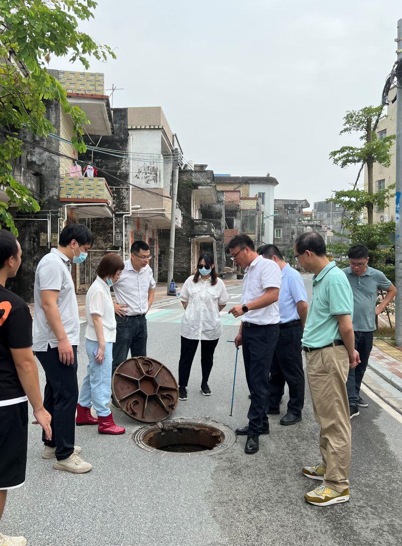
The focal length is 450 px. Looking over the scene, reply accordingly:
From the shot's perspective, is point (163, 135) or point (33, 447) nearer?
point (33, 447)

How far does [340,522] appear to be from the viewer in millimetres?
2895

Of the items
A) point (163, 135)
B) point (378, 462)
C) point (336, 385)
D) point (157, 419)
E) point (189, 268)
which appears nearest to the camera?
point (336, 385)

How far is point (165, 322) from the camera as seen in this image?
40.0 ft

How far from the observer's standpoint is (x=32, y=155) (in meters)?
17.8

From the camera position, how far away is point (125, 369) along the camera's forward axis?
16.2ft

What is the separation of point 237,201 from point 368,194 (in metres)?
42.2

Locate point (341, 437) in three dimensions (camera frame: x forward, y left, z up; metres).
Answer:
(3.19, -1.01, -1.18)

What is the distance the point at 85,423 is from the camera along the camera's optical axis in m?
4.62

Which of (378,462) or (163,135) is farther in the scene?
(163,135)

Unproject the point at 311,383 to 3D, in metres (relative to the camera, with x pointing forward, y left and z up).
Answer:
(3.37, -0.83, -0.83)

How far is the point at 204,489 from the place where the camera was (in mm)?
3285

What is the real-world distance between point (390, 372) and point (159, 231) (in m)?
28.5

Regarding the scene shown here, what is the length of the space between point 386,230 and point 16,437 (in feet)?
32.2

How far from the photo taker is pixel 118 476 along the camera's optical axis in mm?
3469

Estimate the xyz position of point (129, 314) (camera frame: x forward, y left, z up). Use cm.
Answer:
(520, 84, -48)

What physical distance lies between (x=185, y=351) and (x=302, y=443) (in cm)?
189

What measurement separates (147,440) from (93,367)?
888 mm

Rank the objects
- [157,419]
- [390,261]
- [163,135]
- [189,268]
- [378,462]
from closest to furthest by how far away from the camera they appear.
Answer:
[378,462], [157,419], [390,261], [163,135], [189,268]

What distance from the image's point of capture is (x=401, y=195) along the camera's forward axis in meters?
8.68

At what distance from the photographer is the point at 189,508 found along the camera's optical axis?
3.01m

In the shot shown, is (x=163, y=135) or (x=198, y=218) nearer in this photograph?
(x=163, y=135)

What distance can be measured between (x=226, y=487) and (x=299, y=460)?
2.74ft
